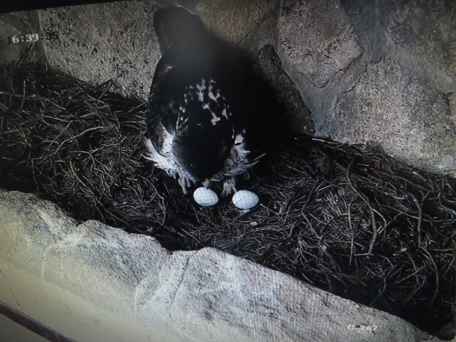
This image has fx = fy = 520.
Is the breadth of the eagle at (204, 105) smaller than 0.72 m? yes
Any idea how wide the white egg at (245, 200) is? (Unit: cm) 5 cm
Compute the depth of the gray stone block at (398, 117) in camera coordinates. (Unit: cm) 138 cm
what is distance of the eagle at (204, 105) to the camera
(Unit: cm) 140 cm
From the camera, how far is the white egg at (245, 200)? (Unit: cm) 144 cm
